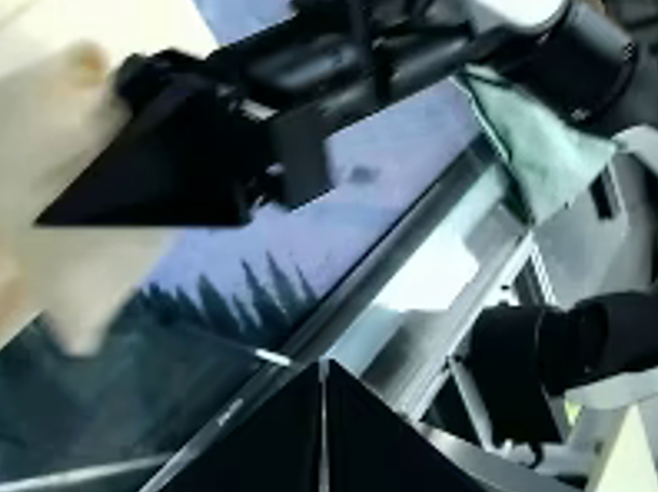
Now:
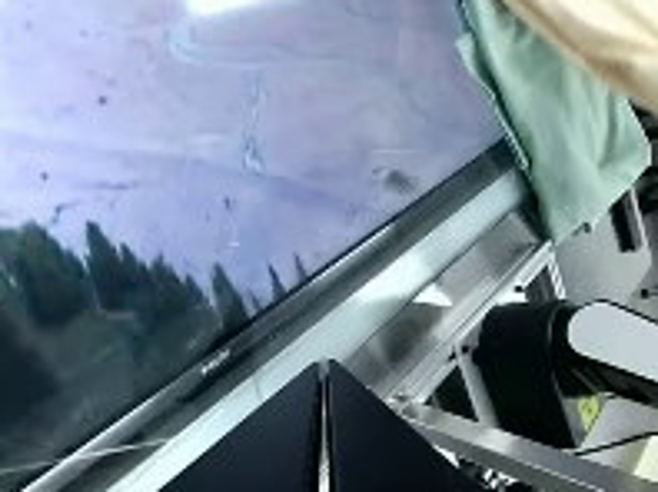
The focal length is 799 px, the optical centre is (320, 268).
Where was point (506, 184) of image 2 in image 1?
[490, 179]
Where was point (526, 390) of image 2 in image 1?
[517, 390]
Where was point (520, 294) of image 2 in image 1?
[506, 292]
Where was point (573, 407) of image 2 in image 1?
[561, 402]
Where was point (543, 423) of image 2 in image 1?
[534, 419]
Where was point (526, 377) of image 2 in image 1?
[517, 379]
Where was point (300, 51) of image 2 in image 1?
hidden
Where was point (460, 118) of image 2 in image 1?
[441, 124]
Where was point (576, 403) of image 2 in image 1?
[563, 402]
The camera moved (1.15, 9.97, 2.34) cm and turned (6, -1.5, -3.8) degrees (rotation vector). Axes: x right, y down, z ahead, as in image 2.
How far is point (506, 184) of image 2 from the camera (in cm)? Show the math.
Same point in image 1: (490, 179)
Lens distortion: small
Without the rotation = (490, 179) rotated by (-6, 1.5, 3.8) degrees = (514, 275)
Parallax in y = 275 − 184 = 91 px
Pixels from centre = 275 − 268 = 7 px
Depth = (focal length × move down − pixels from centre × move ahead) / parallax = (799 × 9.97 − 7 × 2.34) / 91 = (7966.03 − 16.38) / 91 = 7949.65 / 91 = 87.4 cm
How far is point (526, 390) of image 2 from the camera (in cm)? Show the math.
Same point in image 1: (517, 390)
Lens distortion: small
Without the rotation = (517, 390) rotated by (-6, 1.5, 3.8) degrees = (533, 492)
Parallax in y = 492 − 390 = 102 px
Pixels from centre = 492 − 268 = 224 px
Depth = (focal length × move down − pixels from centre × move ahead) / parallax = (799 × 9.97 − 224 × 2.34) / 102 = (7966.03 − 524.16) / 102 = 7441.87 / 102 = 73.0 cm
